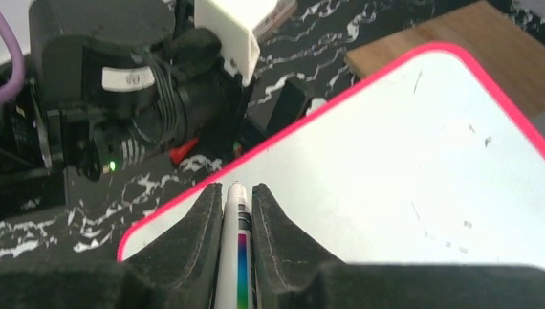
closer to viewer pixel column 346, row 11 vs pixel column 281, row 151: Pixel column 281, row 151
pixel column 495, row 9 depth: 56.0 cm
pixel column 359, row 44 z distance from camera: 51.9 cm
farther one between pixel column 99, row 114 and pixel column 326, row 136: Pixel column 326, row 136
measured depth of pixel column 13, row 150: 20.2 cm
